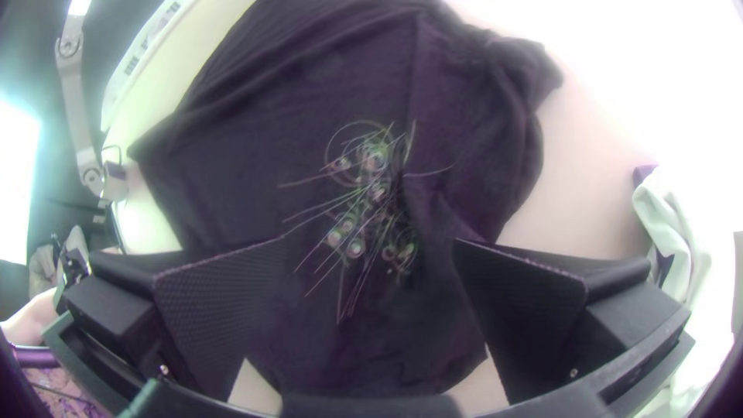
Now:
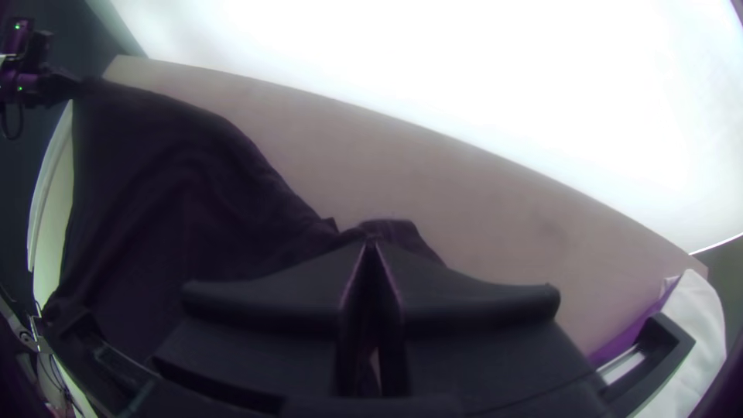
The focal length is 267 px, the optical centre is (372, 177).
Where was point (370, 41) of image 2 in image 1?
out of view
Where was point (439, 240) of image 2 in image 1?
[569, 73]
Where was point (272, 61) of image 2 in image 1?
out of view
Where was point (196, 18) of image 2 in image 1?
out of view
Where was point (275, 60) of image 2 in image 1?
out of view
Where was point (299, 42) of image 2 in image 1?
out of view
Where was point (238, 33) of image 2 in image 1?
out of view
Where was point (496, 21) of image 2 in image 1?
out of view
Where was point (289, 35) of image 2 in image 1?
out of view
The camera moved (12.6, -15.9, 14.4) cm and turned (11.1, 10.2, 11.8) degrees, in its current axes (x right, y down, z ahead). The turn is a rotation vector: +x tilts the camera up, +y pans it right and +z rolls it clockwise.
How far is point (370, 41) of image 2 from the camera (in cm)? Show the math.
Match in image 1: out of view, so can't triangulate
Depth by eye ≈ 23.8 cm
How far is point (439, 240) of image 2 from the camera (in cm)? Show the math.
Match in image 1: (569, 73)
Lens distortion: too large to triangulate
Depth by eye ≈ 16.2 cm
